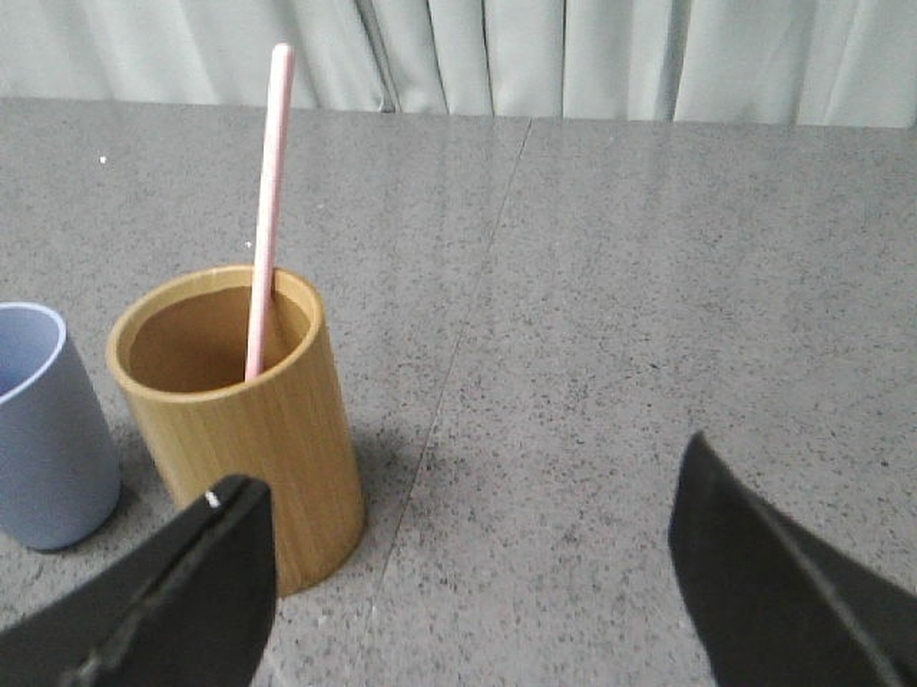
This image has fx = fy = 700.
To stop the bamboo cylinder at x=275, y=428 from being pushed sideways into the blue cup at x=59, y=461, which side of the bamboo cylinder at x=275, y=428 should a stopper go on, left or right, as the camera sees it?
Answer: Left
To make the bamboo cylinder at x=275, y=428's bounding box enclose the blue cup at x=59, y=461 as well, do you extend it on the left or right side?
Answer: Left
